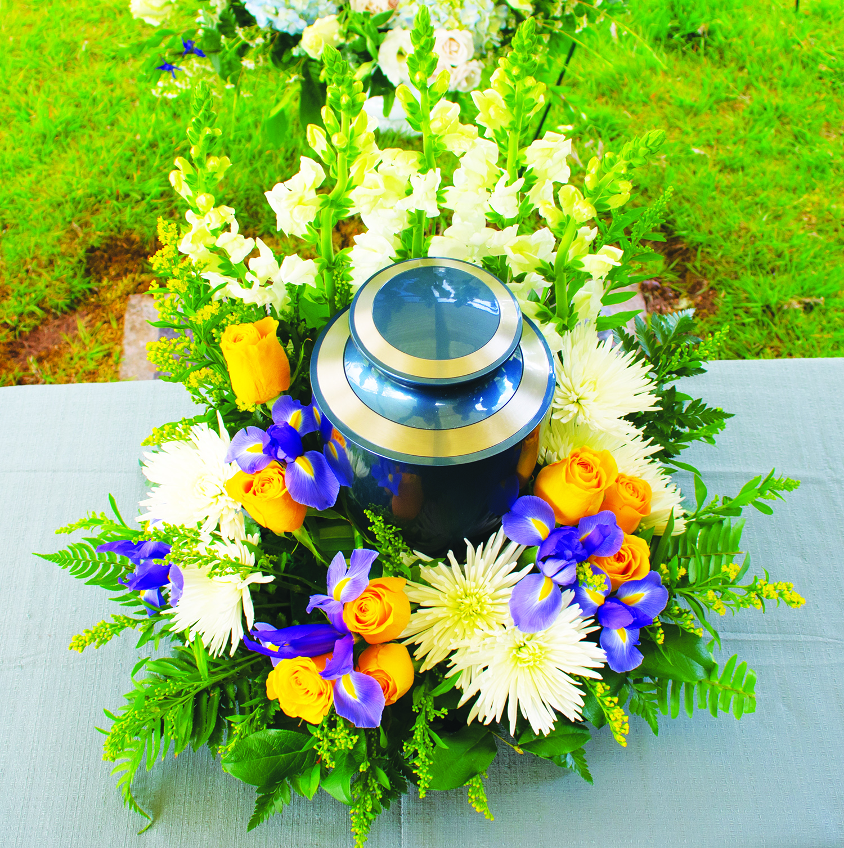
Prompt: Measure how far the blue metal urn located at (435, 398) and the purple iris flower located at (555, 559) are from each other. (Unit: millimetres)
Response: 158 mm

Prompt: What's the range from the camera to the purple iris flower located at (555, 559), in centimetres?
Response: 68.9 cm

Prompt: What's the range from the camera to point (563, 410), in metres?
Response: 0.764 m

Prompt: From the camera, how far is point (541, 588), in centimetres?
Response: 67.4 cm

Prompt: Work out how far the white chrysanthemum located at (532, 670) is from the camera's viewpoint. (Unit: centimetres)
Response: 68.9 cm

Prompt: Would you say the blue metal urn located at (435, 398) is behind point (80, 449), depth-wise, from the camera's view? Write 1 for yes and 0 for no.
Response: 0

